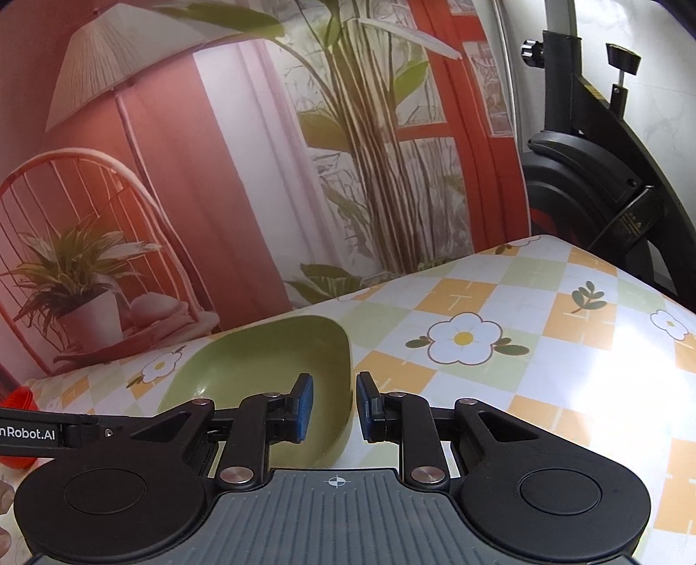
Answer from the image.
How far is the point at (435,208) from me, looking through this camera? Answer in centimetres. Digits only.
42.7
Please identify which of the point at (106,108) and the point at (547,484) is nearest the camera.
point at (547,484)
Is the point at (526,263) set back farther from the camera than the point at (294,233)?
Nope.
